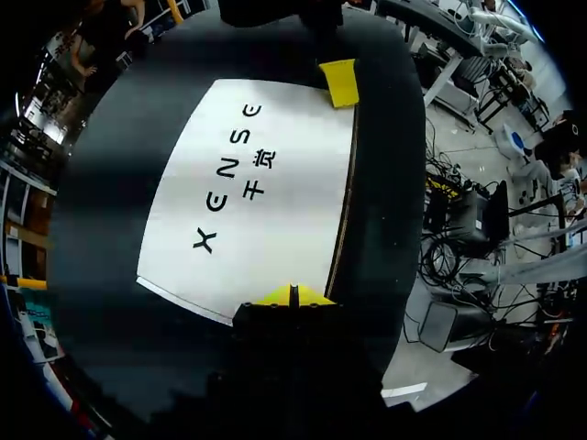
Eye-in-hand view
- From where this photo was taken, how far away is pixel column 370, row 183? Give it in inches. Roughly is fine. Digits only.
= 6
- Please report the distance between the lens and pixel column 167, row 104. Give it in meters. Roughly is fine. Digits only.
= 0.19
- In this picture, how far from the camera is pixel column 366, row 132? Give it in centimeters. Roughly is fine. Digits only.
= 18
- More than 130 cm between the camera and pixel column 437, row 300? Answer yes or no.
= No.
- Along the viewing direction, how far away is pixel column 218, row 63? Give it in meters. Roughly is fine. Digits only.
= 0.21
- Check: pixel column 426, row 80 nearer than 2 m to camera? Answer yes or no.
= Yes.
